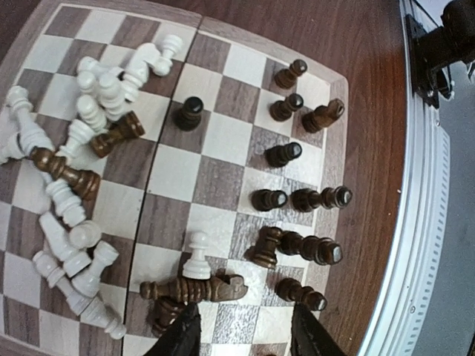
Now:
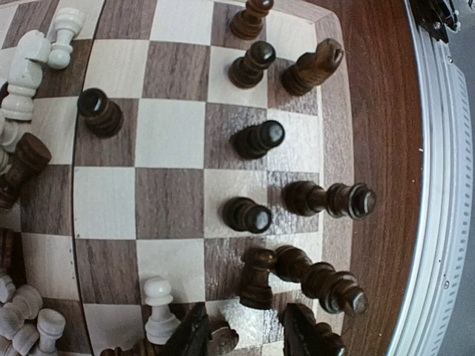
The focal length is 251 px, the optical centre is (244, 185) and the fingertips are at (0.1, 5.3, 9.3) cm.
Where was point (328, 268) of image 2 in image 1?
[317, 240]
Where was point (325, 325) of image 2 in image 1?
[311, 288]
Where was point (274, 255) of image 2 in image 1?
[281, 232]
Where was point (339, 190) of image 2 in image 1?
[329, 190]
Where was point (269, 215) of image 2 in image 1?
[286, 197]
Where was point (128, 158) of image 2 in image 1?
[197, 147]
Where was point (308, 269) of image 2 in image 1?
[303, 240]
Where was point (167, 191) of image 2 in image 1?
[219, 175]
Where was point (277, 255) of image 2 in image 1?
[283, 233]
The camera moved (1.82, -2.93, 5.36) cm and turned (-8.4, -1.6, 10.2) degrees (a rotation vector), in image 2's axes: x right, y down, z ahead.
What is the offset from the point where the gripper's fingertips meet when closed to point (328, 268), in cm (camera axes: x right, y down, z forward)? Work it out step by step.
In image 1: (317, 240)
Lens distortion: noticeable, but triangulation still works here
With the camera's turn undone = (317, 240) rotated by (8.4, 1.6, -10.2) degrees = (329, 189)
Shift in y = 189 - 268 = -79 px
Pixels from centre = 189 - 185 = 4 px
Depth = (focal length · move down - pixels from centre · move ahead) / shift = (251 · (-2.93) - 4 · 5.36) / (-79) = (-735.43 - 21.44) / (-79) = -756.87 / (-79) = 9.6 cm
Right of the camera ≈ 3.5 cm
Down from the camera ≈ 3.4 cm
Offset = (right, down, depth) - fingertips = (3.5, 3.4, 9.6) - (0.1, 5.3, 9.3) = (3.4, -1.9, 0.3) cm
Between the fingers? maybe
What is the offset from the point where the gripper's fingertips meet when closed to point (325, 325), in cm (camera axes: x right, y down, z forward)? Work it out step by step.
In image 1: (311, 288)
Lens distortion: too large to triangulate
Depth by eye ≈ 9.8 cm
Right of the camera ≈ 3.7 cm
Down from the camera ≈ 6.4 cm
Offset = (right, down, depth) - fingertips = (3.7, 6.4, 9.8) - (0.1, 5.3, 9.3) = (3.6, 1.1, 0.5) cm
Between the fingers? maybe
